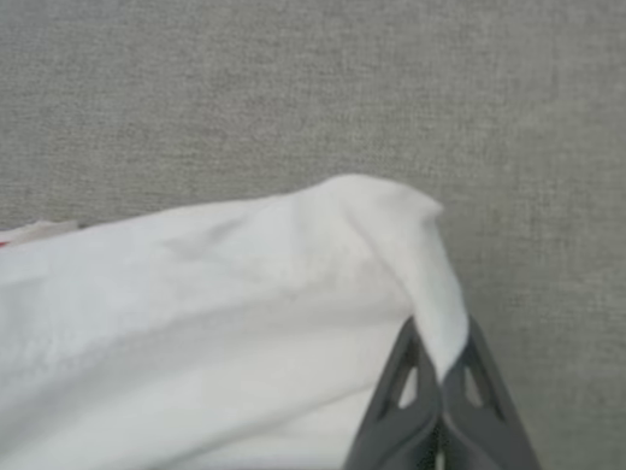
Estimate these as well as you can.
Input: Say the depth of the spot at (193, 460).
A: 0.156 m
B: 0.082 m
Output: A
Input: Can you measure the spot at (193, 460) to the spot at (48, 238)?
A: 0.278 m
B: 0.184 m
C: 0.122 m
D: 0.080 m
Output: D
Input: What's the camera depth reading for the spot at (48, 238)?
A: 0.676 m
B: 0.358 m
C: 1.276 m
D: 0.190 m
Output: D
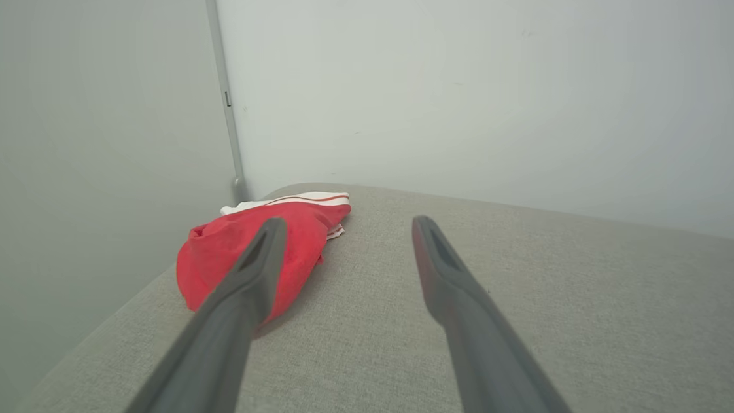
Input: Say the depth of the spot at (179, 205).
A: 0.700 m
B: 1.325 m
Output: A
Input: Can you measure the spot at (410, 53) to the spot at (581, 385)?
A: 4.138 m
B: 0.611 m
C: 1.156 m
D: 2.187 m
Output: B
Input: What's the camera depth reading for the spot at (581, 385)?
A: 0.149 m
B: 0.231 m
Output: B
